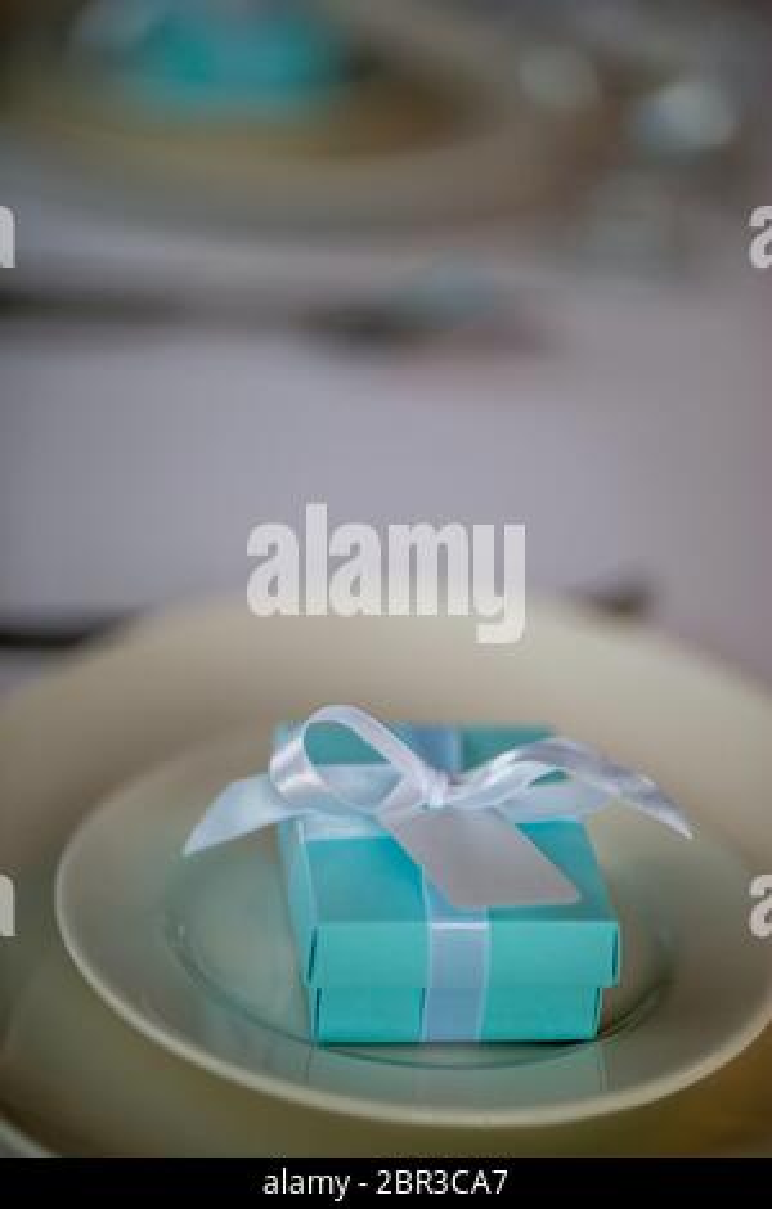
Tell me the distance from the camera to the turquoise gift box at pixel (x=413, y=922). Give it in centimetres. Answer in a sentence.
That's 58.6cm.
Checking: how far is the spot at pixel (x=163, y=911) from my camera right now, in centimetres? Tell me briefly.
Somewhere near 63.0cm.
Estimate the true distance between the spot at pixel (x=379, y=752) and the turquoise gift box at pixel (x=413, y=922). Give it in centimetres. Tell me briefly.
Approximately 5.2cm.
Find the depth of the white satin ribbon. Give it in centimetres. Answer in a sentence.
It's roughly 61.7cm from the lens.
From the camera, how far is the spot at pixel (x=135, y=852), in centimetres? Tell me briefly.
Maybe 64.8cm.
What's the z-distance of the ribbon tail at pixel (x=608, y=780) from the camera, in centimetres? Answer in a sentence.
That's 61.7cm.
